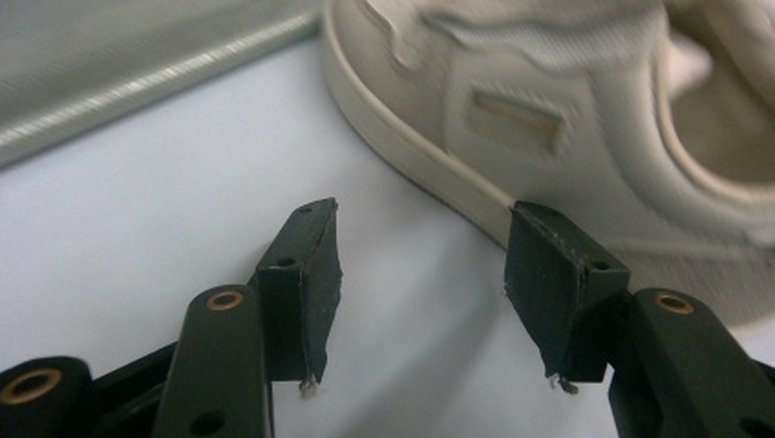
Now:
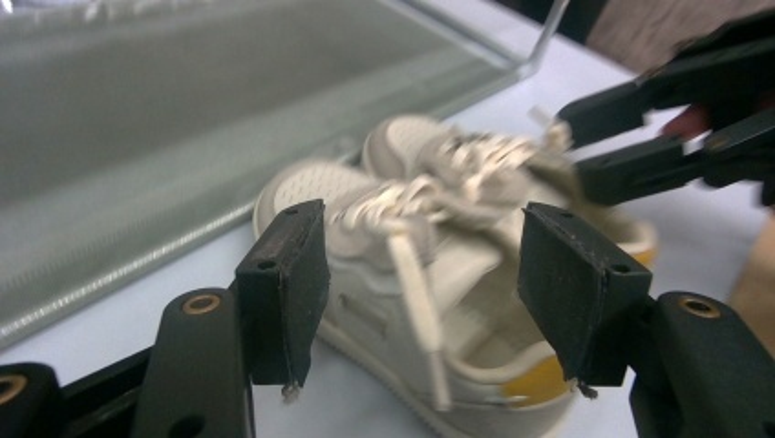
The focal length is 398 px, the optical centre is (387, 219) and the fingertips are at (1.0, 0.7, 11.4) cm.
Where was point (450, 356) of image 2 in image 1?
[690, 160]
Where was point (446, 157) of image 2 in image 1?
out of view
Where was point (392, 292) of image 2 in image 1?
[585, 60]
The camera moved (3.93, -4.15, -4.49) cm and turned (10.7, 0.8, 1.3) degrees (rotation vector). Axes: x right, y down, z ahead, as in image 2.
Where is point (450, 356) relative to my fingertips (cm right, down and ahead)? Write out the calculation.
Same point in image 1: (690, 160)
Lens distortion: small
Corrected for the turn = (690, 160) rotated by (-10.7, -0.8, -1.3) degrees = (677, 228)
Disparity in x = 677 - 450 = 227 px
Pixels from centre = 677 - 387 = 290 px
Depth = (focal length * move right - pixels from centre * move ahead) / disparity = (398 * 3.93 - 290 * (-4.49)) / 227 = (1564.14 - (-1302.1)) / 227 = 2866.24 / 227 = 12.6 cm
Right of the camera = (x - centre x) * depth / focal length = (450 - 387) * 12.6 / 398 = 2.0 cm
Down from the camera = (y - centre y) * depth / focal length = (356 - 219) * 12.6 / 398 = 4.3 cm
Offset = (right, down, depth) - fingertips = (2.0, 4.3, 12.6) - (1.0, 0.7, 11.4) = (1.0, 3.6, 1.2) cm
Between the fingers? no
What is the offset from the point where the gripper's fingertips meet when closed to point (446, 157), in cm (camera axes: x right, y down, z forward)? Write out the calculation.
Same point in image 1: out of view, so can't triangulate
Depth ~ 17.3 cm
Right of the camera = (x - centre x) * depth / focal length = (446 - 387) * 17.3 / 398 = 2.6 cm
Down from the camera = (y - centre y) * depth / focal length = (157 - 219) * 17.3 / 398 = -2.7 cm
Offset = (right, down, depth) - fingertips = (2.6, -2.7, 17.3) - (1.0, 0.7, 11.4) = (1.6, -3.4, 5.9) cm
Between the fingers? no
